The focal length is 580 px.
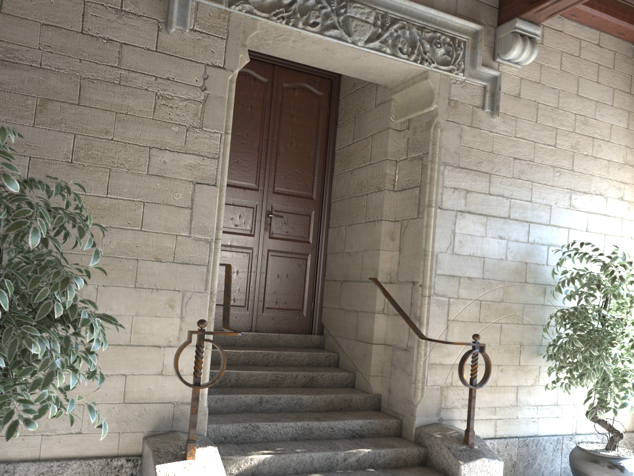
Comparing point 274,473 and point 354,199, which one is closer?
point 274,473

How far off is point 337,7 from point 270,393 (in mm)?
2263

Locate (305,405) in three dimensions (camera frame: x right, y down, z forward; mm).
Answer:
(-70, 1026, 3519)

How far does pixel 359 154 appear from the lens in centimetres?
422

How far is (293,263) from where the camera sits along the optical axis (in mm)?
4418

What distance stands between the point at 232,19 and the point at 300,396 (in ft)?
7.12

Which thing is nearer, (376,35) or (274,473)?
(274,473)

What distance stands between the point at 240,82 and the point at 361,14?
1.27 metres

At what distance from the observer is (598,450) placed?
3.52 m

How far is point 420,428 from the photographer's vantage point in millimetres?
3399

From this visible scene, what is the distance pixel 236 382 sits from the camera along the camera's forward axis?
3.59m

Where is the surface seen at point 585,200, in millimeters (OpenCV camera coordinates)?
(1896, -264, 4120)

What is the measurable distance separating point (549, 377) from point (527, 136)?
1630 mm

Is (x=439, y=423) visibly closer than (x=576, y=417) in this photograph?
Yes

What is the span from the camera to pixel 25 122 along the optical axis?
2580mm

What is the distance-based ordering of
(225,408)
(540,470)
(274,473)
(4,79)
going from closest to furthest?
(4,79) < (274,473) < (225,408) < (540,470)

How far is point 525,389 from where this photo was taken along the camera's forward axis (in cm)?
381

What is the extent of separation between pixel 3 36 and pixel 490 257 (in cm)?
291

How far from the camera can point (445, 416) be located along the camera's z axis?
351 cm

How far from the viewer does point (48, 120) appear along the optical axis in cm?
262

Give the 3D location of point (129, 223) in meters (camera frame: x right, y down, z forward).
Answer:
(-0.89, -0.07, 2.75)

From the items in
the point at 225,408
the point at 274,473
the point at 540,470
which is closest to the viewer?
the point at 274,473

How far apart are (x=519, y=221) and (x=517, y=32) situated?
3.89ft
